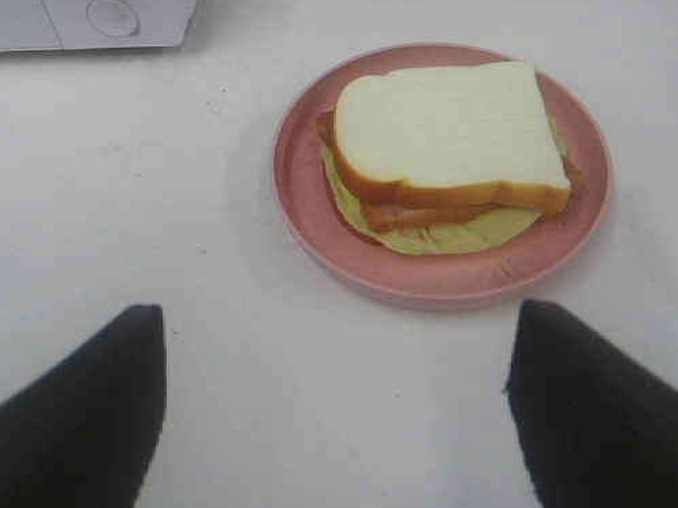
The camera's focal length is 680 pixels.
Would moving the sandwich rightward in the camera view bring it horizontally closer to the round button at <111, 17>? no
Moving a pointer leftward across the image, is the sandwich reached after the round button at <111, 17>? no
Holding which one near the lens would let the robot see less of the scene, the sandwich or the round button at <111, 17>? the sandwich
Which would take fewer copies to span the length of a table: the round button at <111, 17> or the sandwich? the sandwich
If the robot shifts sideways to the camera's left, does it go toward or away from the plate at <496, 275>? away from
A card covers exactly one half of the image, right or left. Which half must it be if the part of the plate at <496, 275> is hidden? right
